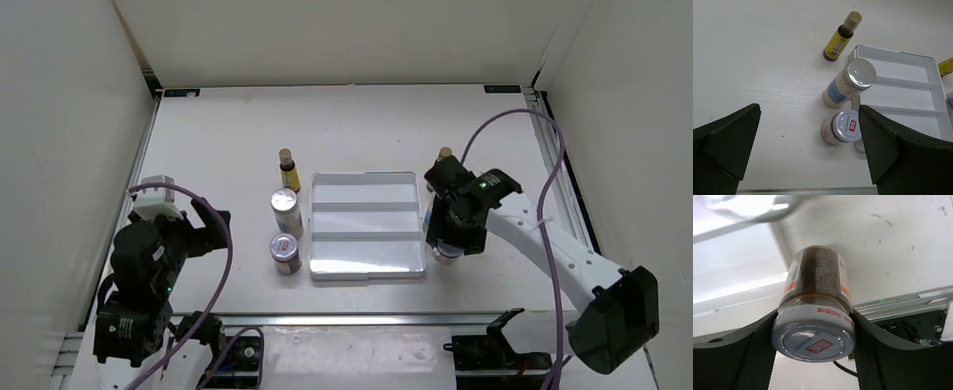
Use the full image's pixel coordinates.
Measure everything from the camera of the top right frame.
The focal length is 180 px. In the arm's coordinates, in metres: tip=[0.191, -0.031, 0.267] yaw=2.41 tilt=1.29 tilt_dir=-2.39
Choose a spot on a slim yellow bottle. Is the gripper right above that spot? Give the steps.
Slim yellow bottle: at (841, 39)
Spot straight below the gripper: (778, 140)
Error right in the image: about 0.113 m
Error up in the image: about 0.212 m
Image right, in the arm's axes = (cos(yaw), sin(yaw)) = (cos(2.41), sin(2.41)) = (-0.744, 0.668)
Image up, in the arm's axes = (-sin(yaw), cos(yaw)) = (-0.668, -0.744)
Move = error right * image right + error up * image up = 0.113 * (-0.744, 0.668) + 0.212 * (-0.668, -0.744) = (-0.226, -0.082) m
Goal = tip + move = (0.191, -0.031) + (-0.226, -0.082) = (-0.035, -0.113) m
Length of the move = sqrt((-0.226)^2 + (-0.082)^2) = 0.240 m
Lined up (within 0.02 m)? 0.240 >= 0.02, so no
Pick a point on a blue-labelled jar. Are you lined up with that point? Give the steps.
Blue-labelled jar: at (851, 84)
Spot straight below the gripper: (778, 140)
Error right in the image: about 0.106 m
Error up in the image: about 0.082 m
Image right, in the arm's axes = (cos(yaw), sin(yaw)) = (cos(2.41), sin(2.41)) = (-0.744, 0.668)
Image up, in the arm's axes = (-sin(yaw), cos(yaw)) = (-0.668, -0.744)
Move = error right * image right + error up * image up = 0.106 * (-0.744, 0.668) + 0.082 * (-0.668, -0.744) = (-0.134, 0.010) m
Goal = tip + move = (0.191, -0.031) + (-0.134, 0.010) = (0.057, -0.021) m
Length of the move = sqrt((-0.134)^2 + 0.010^2) = 0.134 m
Lined up (within 0.02 m)? 0.134 >= 0.02, so no
